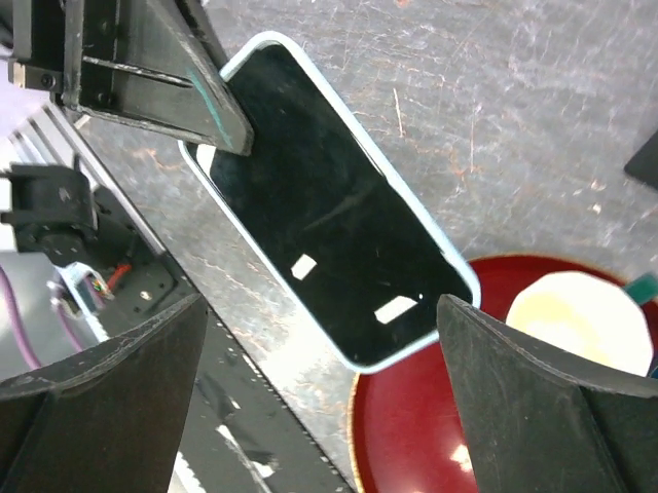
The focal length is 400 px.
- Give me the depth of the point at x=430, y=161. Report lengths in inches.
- The point at x=430, y=161 sits about 17.4 in away.
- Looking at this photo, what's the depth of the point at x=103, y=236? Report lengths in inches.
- Approximately 17.4 in.
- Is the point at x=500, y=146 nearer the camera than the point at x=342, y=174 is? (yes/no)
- no
